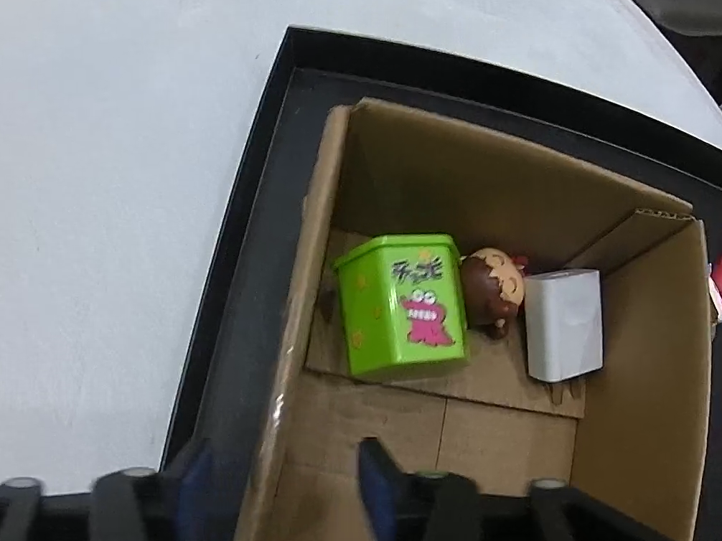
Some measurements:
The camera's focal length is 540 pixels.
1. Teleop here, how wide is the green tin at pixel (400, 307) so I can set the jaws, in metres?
Maybe 0.050 m.
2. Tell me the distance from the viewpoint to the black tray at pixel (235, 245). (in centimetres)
26.0 cm.
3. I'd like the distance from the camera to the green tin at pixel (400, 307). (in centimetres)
Maybe 19.6 cm.
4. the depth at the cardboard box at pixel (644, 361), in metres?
Looks like 0.189 m.
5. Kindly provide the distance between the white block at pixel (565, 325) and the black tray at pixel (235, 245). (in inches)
6.3 in
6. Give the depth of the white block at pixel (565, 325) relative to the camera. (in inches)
8.4 in from the camera.
